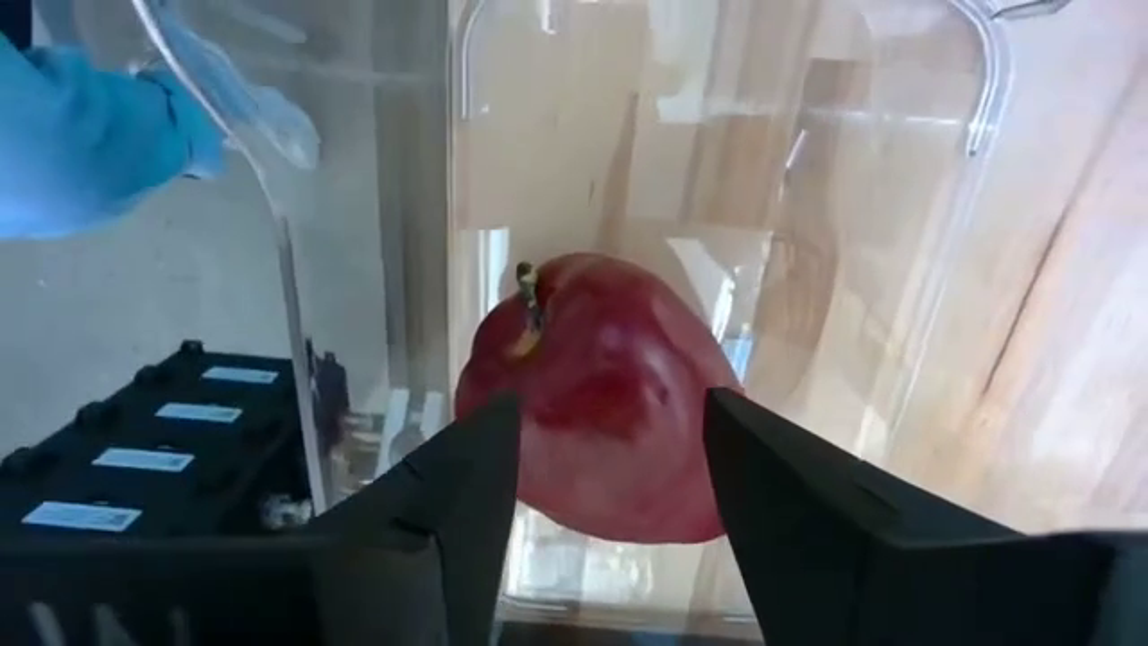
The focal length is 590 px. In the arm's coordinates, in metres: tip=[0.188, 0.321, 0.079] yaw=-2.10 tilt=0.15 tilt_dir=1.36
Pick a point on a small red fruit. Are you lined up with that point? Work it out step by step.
Small red fruit: pixel (601, 431)
Where the gripper would land: (634, 379)
Gap right in the picture ≈ -0.006 m
Gap up in the picture ≈ -0.012 m
Picture right, in the arm's axes = (cos(yaw), sin(yaw)) = (cos(-2.10), sin(-2.10)) = (-0.505, -0.863)
Picture up, in the arm's axes = (-sin(yaw), cos(yaw)) = (0.863, -0.505)
Move = gap right × picture right + gap up × picture up = -0.006 × (-0.505, -0.863) + (-0.012) × (0.863, -0.505) = (-0.007, 0.011) m
Target = tip + move = (0.188, 0.321) + (-0.007, 0.011) = (0.181, 0.332) m
Distance to move = √((-0.007)² + 0.011²) = 0.013 m
Lined up (within 0.02 m)? 0.013 < 0.02, so yes
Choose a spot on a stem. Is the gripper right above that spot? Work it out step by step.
Stem: pixel (526, 295)
Where the gripper would land: (634, 379)
Gap right in the picture ≈ -0.027 m
Gap up in the picture ≈ 0.011 m
Picture right, in the arm's axes = (cos(yaw), sin(yaw)) = (cos(-2.10), sin(-2.10)) = (-0.505, -0.863)
Picture up, in the arm's axes = (-sin(yaw), cos(yaw)) = (0.863, -0.505)
Move = gap right × picture right + gap up × picture up = -0.027 × (-0.505, -0.863) + 0.011 × (0.863, -0.505) = (0.023, 0.018) m
Target = tip + move = (0.188, 0.321) + (0.023, 0.018) = (0.211, 0.339) m
Distance to move = √(0.023² + 0.018²) = 0.029 m
Lined up (within 0.02 m)? 0.029 ≥ 0.02, so no
